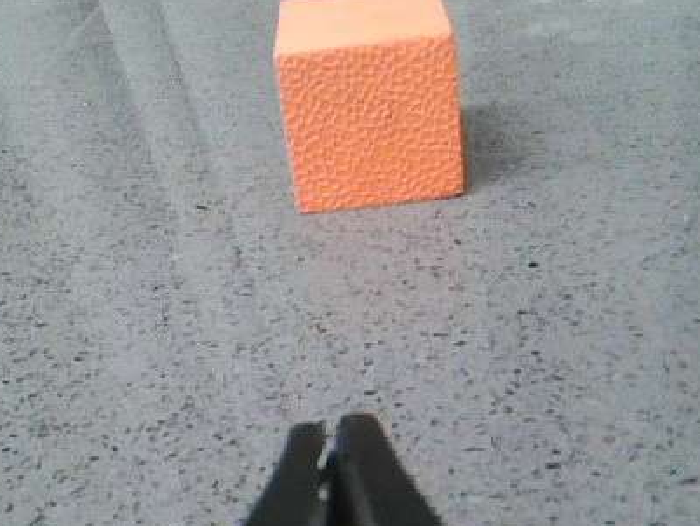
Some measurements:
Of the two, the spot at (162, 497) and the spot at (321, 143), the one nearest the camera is the spot at (162, 497).
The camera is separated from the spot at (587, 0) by 472 mm.
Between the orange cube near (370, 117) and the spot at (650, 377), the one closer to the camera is the spot at (650, 377).
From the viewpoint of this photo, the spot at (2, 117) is 422 mm away.
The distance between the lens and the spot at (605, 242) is 269 mm.
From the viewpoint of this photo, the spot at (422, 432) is 209 mm away.
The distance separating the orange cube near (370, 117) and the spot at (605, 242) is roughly 86 mm.
